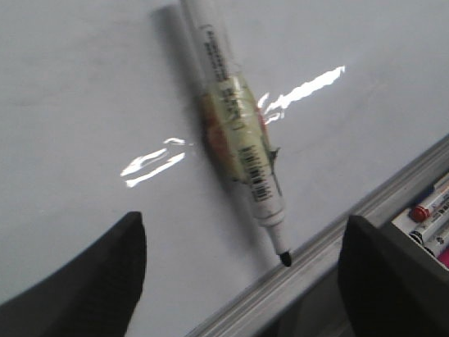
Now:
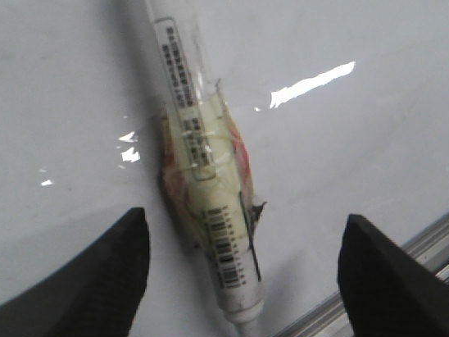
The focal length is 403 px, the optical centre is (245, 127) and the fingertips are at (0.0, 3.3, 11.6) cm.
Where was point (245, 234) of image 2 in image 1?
[268, 163]
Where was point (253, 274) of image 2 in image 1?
[276, 191]
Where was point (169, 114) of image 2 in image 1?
[210, 88]
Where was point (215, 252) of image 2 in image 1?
[249, 177]
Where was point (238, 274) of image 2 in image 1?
[266, 190]
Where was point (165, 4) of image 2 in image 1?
[205, 16]
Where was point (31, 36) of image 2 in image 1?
[117, 47]
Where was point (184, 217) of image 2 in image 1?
[225, 160]
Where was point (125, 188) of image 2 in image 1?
[181, 147]
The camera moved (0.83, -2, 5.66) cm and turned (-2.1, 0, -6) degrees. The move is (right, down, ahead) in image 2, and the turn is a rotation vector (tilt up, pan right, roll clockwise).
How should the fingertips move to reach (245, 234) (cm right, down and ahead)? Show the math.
Match in image 1: (268, 163)
Lens distortion: small
Corrected for the turn = (268, 163) rotated by (2.1, 0, 6) degrees = (265, 150)
Parallax in y = 150 - 234 = -84 px
Pixels from centre = 150 - 127 = 23 px
Depth = (focal length × move down - pixels from centre × move ahead) / parallax = (403 × (-2) - 23 × 5.66) / (-84) = (-806 - 130.18) / (-84) = -936.18 / (-84) = 11.1 cm
Right of the camera = (x - centre x) × depth / focal length = (245 - 245) × 11.1 / 403 = 0.0 cm
Down from the camera = (y - centre y) × depth / focal length = (234 - 127) × 11.1 / 403 = 2.9 cm
Offset = (right, down, depth) - fingertips = (0.0, 2.9, 11.1) - (0.0, 3.3, 11.6) = (0.0, -0.4, -0.5) cm
If I closed now, would that point be between the fingertips? yes
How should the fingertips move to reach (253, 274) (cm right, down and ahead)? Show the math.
Match in image 1: (276, 191)
Lens distortion: small
Corrected for the turn = (276, 191) rotated by (2.1, 0, 6) degrees = (270, 179)
Parallax in y = 179 - 274 = -95 px
Pixels from centre = 179 - 127 = 52 px
Depth = (focal length × move down - pixels from centre × move ahead) / parallax = (403 × (-2) - 52 × 5.66) / (-95) = (-806 - 294.32) / (-95) = -1100.32 / (-95) = 11.6 cm
Right of the camera = (x - centre x) × depth / focal length = (253 - 245) × 11.6 / 403 = 0.2 cm
Down from the camera = (y - centre y) × depth / focal length = (274 - 127) × 11.6 / 403 = 4.2 cm
Offset = (right, down, depth) - fingertips = (0.2, 4.2, 11.6) - (0.0, 3.3, 11.6) = (0.2, 0.9, 0.0) cm
If I closed now, would that point be between the fingertips? yes
